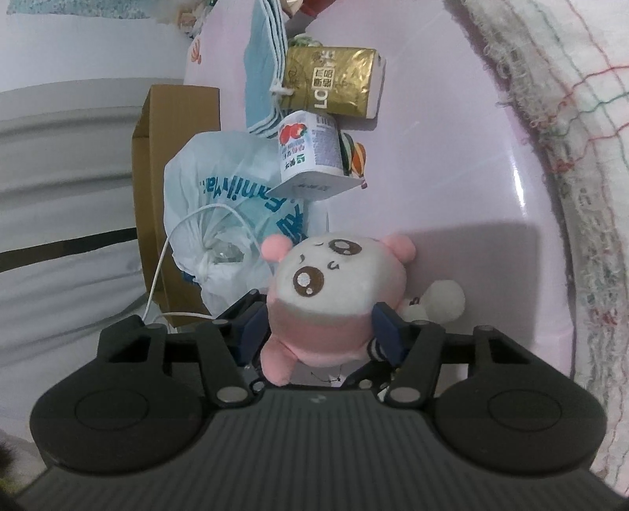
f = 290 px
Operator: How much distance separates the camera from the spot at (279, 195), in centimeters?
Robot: The depth is 26.1 cm.
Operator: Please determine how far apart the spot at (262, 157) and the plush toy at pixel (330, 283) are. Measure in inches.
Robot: Approximately 6.9 in.
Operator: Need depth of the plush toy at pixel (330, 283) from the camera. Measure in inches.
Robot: It's 5.6 in away.
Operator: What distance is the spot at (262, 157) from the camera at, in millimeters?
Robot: Looks like 269 mm.
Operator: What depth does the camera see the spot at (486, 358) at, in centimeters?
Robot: Approximately 7.0 cm.
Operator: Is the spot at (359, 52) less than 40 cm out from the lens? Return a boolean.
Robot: true
